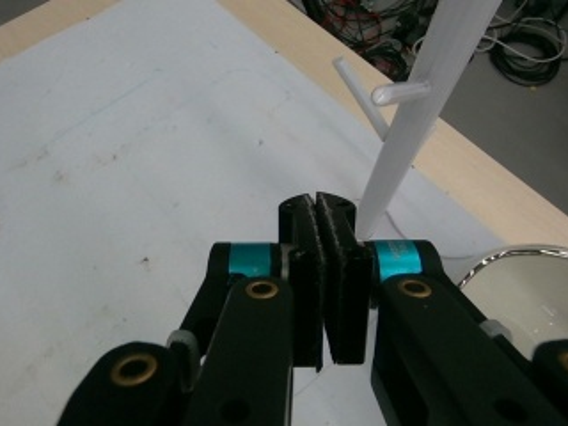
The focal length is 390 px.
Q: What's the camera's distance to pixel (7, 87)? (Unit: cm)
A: Roughly 40.8 cm from the viewpoint.
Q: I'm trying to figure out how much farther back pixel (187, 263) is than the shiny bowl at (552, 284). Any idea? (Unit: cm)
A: Roughly 7.9 cm farther from the camera.
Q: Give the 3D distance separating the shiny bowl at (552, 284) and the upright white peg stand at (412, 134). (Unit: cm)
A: About 14.7 cm, straight-line.
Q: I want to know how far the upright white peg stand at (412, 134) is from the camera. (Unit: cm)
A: It's 19.8 cm away.
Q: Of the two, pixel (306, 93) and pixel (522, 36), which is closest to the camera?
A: That's pixel (306, 93).
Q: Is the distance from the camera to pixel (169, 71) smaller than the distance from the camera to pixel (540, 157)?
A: Yep.
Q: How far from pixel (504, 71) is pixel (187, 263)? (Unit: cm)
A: Straight line: 137.9 cm.
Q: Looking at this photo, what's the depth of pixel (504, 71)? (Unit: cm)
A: 130.7 cm or so.
